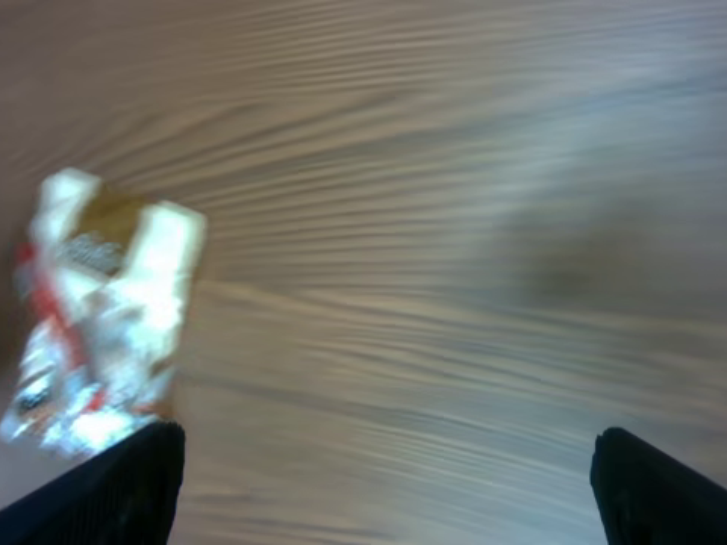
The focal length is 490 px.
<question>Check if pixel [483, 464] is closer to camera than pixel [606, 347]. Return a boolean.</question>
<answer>false</answer>
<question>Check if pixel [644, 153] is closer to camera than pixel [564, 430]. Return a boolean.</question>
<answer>true</answer>
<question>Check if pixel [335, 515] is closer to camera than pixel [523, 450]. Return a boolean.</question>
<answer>false</answer>
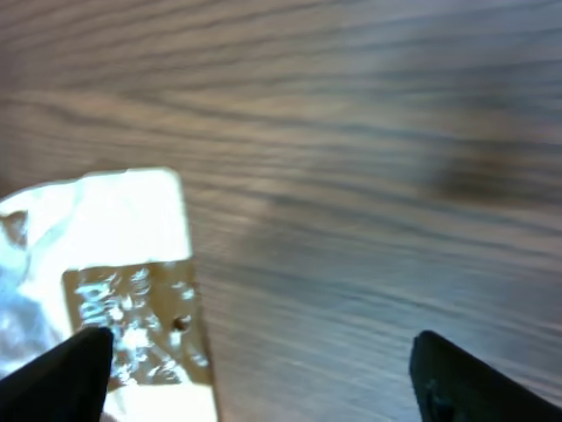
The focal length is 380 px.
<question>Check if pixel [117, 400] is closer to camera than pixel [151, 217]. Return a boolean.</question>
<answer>false</answer>
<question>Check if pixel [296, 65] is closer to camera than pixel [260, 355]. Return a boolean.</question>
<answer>true</answer>
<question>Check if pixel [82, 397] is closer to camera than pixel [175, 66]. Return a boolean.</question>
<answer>true</answer>
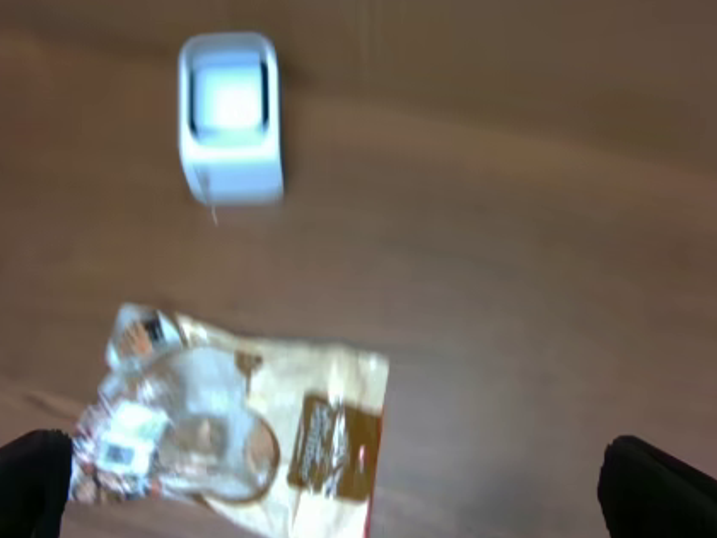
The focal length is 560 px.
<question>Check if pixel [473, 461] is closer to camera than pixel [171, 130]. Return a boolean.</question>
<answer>true</answer>
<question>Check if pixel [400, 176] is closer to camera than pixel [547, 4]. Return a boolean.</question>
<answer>false</answer>
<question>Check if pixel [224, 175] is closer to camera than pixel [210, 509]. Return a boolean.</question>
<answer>false</answer>
